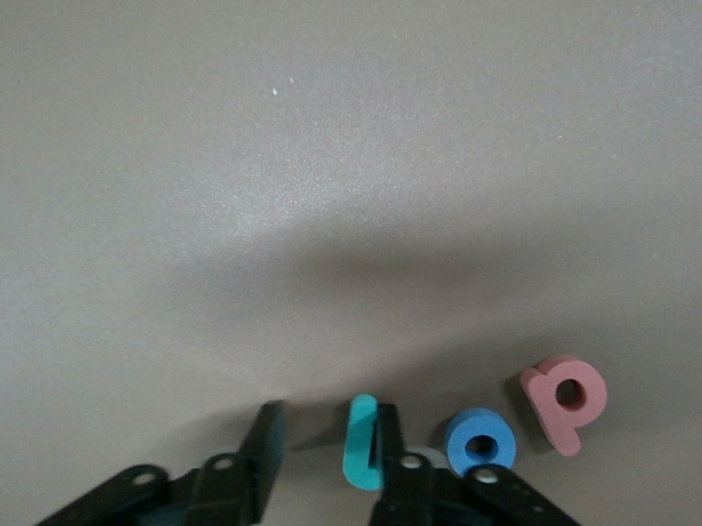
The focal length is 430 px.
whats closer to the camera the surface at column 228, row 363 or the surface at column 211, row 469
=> The surface at column 211, row 469
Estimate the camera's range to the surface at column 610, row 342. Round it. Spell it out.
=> Six inches
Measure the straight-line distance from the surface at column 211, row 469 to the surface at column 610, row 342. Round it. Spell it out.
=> Six inches
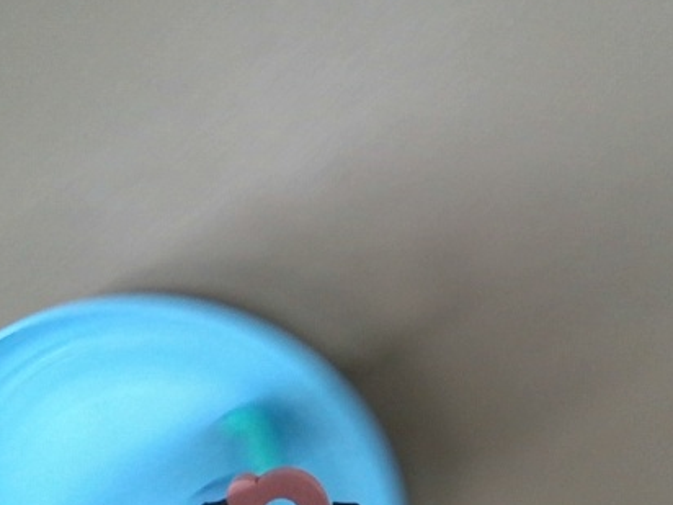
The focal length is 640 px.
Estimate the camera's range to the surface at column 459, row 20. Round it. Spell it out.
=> Ten inches
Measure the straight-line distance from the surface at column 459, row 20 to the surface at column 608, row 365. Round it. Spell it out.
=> Six inches
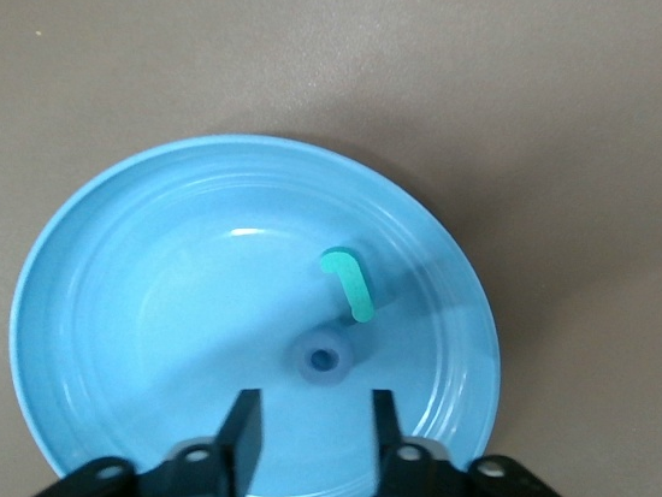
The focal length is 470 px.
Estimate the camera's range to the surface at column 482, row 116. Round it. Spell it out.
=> Seven inches
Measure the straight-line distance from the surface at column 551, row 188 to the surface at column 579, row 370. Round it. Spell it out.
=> Three inches
